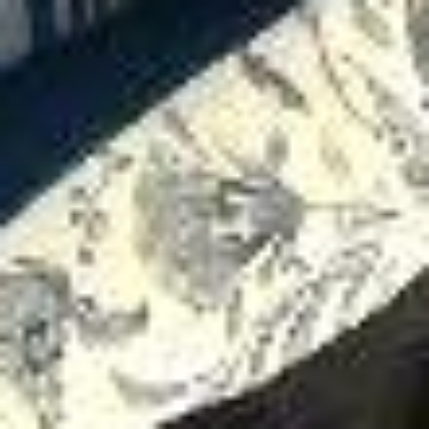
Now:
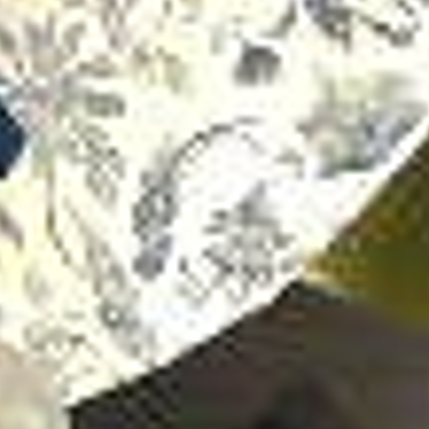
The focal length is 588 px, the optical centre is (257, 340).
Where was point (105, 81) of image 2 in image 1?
out of view
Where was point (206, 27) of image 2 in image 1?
out of view
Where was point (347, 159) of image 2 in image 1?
out of view
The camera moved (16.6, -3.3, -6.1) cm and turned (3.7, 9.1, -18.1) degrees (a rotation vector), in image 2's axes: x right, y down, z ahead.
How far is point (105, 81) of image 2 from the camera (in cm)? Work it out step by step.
Match in image 1: out of view, so can't triangulate
Estimated depth ≈ 35.2 cm
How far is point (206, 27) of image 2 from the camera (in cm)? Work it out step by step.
Match in image 1: out of view, so can't triangulate
Estimated depth ≈ 36.8 cm
